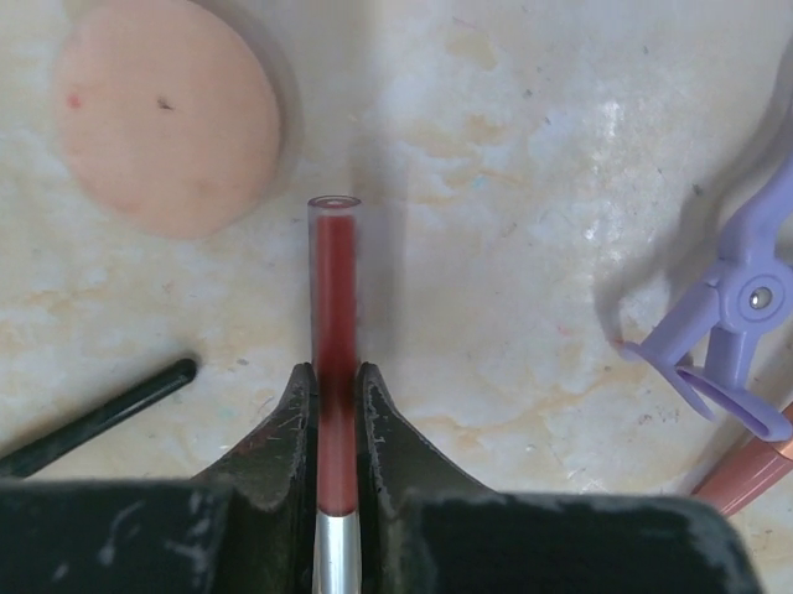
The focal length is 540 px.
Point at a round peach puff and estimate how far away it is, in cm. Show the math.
Location: (166, 118)
Endpoints: (57, 119), (280, 119)
Span in pixels = 280 − 57 = 223 px
Real span ≈ 5.6 cm
Depth = focal length × real span / span in pixels = 540 × 5.6 / 223 = 13.6 cm
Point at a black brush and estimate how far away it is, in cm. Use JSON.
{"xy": [98, 421], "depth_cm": 17.4}
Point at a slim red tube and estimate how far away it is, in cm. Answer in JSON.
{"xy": [333, 272], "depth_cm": 12.8}
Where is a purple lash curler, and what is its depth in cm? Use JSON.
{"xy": [755, 297], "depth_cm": 12.0}
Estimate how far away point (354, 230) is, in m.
0.128
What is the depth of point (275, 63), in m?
0.132
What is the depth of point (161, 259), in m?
0.157
